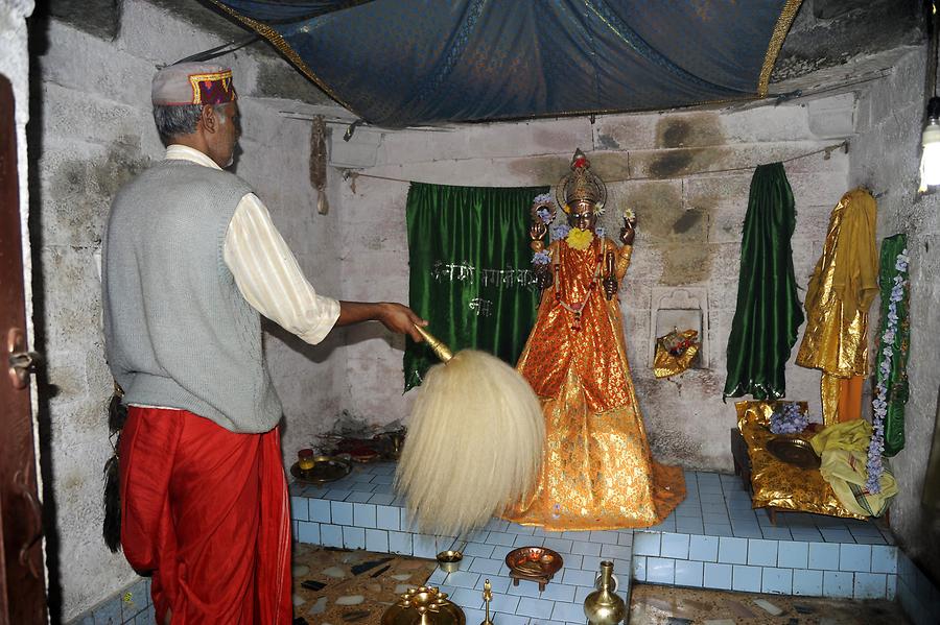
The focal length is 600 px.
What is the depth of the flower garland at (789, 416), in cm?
483.2
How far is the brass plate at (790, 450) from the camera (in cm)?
448.0
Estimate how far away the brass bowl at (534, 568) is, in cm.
367.0
